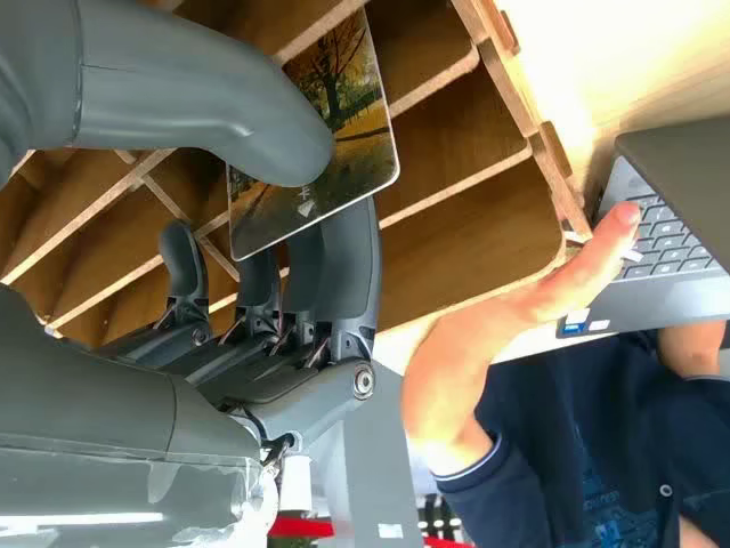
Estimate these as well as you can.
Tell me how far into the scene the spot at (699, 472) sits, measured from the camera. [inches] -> 19.6
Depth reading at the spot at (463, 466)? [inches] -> 16.4
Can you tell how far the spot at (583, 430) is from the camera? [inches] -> 19.9
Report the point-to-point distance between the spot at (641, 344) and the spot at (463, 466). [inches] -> 12.9
